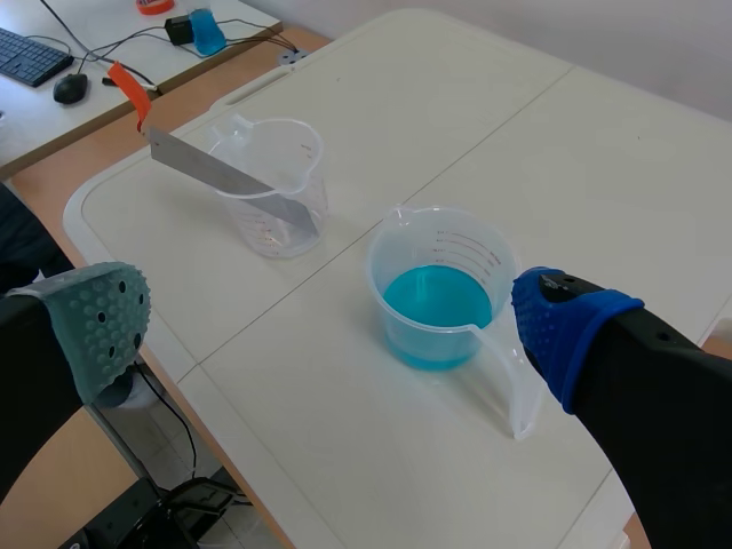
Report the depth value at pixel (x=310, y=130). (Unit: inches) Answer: The depth is 14.0 in.
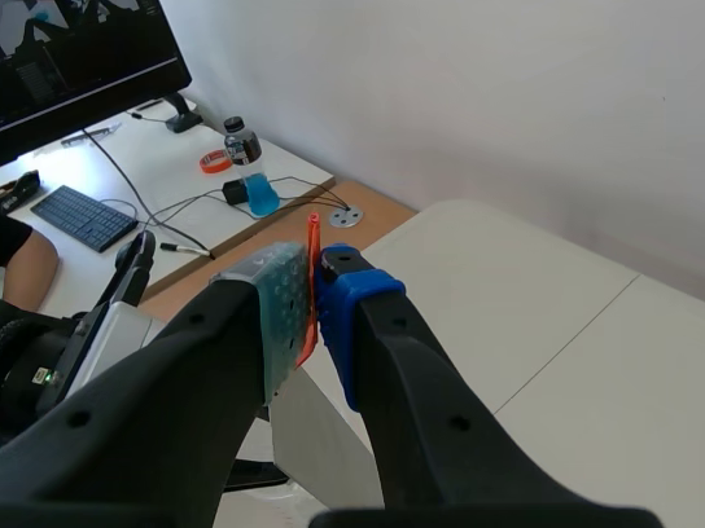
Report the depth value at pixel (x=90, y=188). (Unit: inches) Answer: The depth is 56.4 in.
